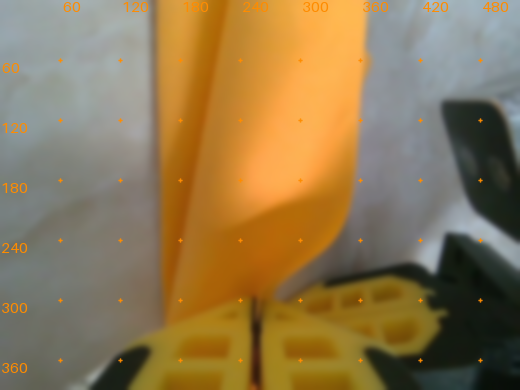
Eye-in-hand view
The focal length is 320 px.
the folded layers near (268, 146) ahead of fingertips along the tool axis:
0.3 inches
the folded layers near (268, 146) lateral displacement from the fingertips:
0.1 inches right
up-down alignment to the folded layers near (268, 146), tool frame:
1.9 inches up
